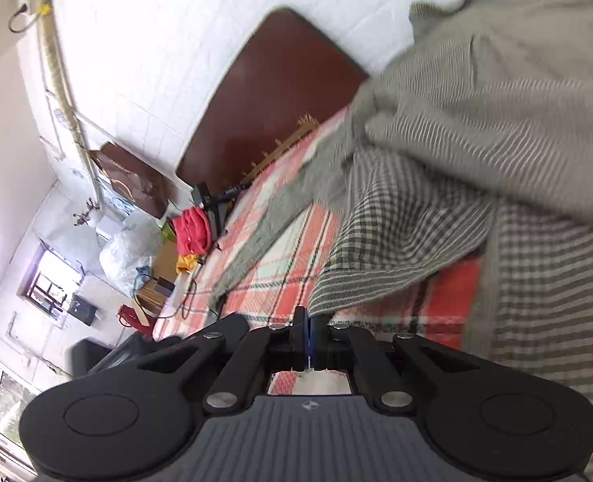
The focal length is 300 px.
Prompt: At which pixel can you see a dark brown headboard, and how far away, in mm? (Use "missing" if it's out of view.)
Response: x=271, y=91, 598 millimeters

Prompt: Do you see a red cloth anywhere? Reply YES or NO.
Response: YES

